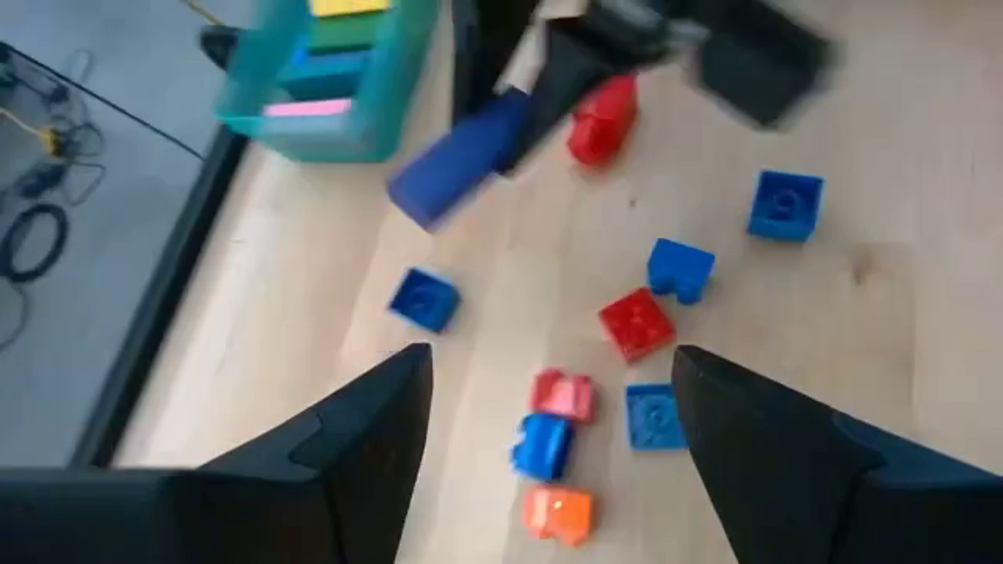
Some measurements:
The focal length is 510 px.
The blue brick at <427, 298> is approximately 1.5 inches in width.
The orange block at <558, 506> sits 9.8 inches from the camera.
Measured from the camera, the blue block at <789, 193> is 10.9 inches away.
